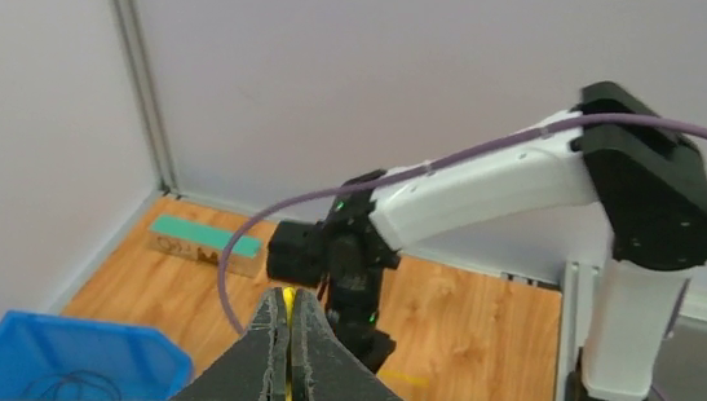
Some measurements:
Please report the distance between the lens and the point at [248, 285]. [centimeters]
86cm
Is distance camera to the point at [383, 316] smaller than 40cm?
No
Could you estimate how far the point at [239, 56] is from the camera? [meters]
0.86m
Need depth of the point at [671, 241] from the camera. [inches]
17in
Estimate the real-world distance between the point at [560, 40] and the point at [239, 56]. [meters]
0.45m
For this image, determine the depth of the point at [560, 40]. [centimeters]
72cm
